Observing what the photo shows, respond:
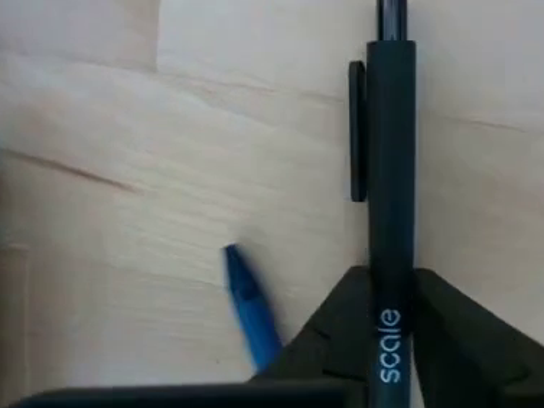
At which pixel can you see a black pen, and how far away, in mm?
(387, 165), 91 mm

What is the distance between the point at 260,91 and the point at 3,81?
61mm

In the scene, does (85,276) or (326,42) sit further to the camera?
(85,276)

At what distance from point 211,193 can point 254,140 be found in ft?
0.054

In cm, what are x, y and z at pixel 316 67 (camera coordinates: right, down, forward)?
(1.0, -2.9, 10.1)

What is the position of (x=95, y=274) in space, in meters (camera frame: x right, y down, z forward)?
(-0.043, 0.018, 0.124)

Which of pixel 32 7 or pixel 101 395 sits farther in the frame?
pixel 32 7

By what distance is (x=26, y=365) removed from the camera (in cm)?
13.5

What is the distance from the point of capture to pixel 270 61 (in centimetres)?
10.3

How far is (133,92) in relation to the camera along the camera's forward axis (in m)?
0.112

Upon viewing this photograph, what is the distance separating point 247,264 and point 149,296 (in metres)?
0.027

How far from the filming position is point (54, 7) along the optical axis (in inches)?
4.43

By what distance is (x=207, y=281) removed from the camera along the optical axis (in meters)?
0.117

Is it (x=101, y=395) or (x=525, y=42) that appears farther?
(x=525, y=42)

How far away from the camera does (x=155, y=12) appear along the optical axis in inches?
4.21

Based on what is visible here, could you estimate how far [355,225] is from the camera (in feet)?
0.346

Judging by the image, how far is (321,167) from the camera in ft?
0.344

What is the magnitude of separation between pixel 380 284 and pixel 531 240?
36 millimetres
